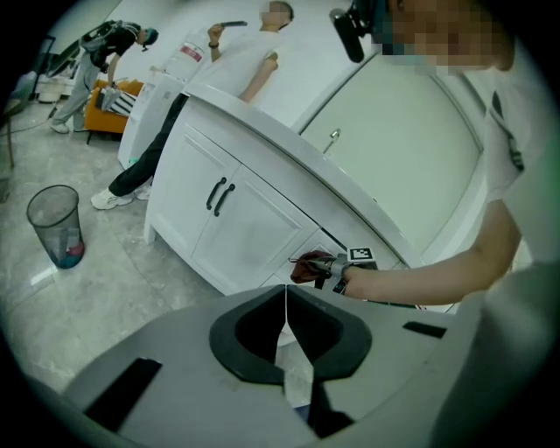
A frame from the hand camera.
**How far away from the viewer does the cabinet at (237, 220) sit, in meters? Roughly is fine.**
The camera is 0.40 m from the cabinet at (237, 220).

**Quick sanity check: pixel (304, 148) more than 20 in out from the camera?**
No

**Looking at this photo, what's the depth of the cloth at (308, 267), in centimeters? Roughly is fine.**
38 cm or so.

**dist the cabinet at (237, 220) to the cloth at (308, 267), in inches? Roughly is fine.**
Close to 10 in.

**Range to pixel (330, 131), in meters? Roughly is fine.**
Depth: 0.81 m.

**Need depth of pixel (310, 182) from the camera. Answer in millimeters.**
334 mm.

